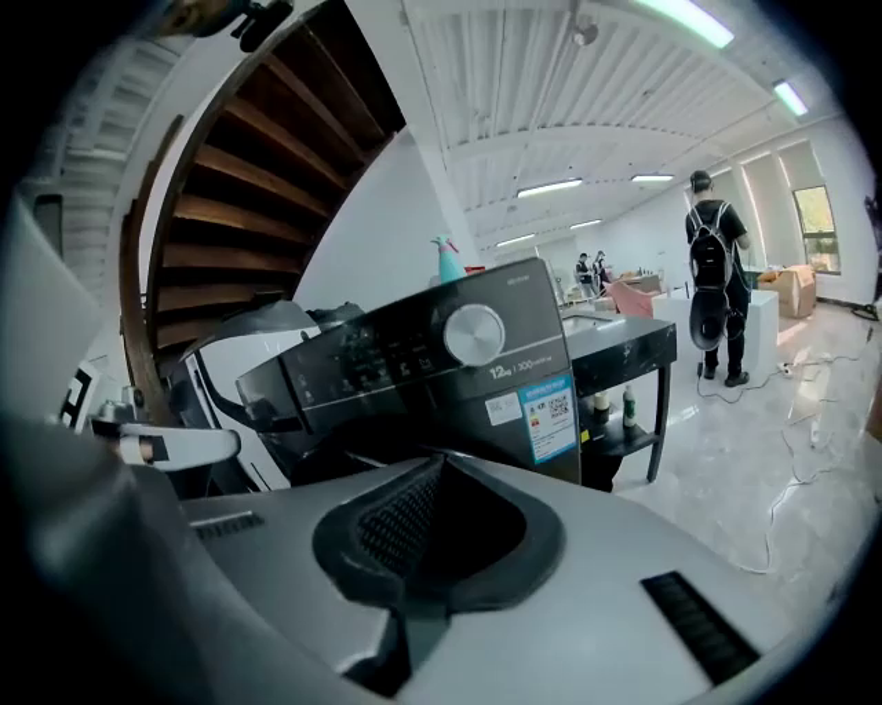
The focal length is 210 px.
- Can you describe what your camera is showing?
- A fisheye view shows a dark washing machine's control panel in front of your gripper, with a wooden staircase on the left and a bright white room on the right where a few people are standing.
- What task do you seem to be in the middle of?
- You seem to be working at a washing machine, with your gripper in front of its control panel, though the exact step isn't clear.
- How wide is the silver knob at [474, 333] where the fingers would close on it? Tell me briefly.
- It measures about 2.6 inches.
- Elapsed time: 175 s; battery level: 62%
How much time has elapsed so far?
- 175 s
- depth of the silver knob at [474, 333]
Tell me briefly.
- The silver knob at [474, 333] sits about 8.4 inches away.
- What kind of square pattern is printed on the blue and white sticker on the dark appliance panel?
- The sticker has a black and white QR code printed on it.
